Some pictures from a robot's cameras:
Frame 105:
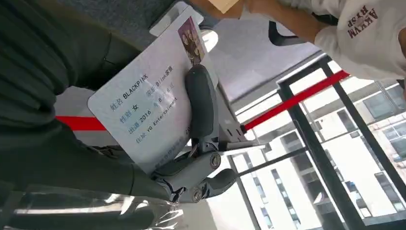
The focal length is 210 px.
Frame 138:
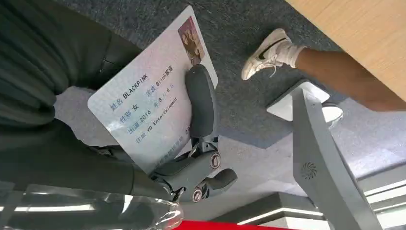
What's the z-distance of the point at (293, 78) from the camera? Roughly 119 cm
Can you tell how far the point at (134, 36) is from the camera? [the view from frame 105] Roughly 142 cm
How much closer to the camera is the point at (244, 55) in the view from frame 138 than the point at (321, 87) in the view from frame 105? 23 cm
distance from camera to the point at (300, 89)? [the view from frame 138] Roughly 124 cm
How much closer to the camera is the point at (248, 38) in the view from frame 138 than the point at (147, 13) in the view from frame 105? 32 cm
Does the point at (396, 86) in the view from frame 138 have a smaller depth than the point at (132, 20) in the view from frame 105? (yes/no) Yes
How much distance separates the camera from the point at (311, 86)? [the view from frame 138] Roughly 123 cm
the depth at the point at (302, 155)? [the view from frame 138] Roughly 113 cm
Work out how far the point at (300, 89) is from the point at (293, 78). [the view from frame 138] Roughly 10 cm
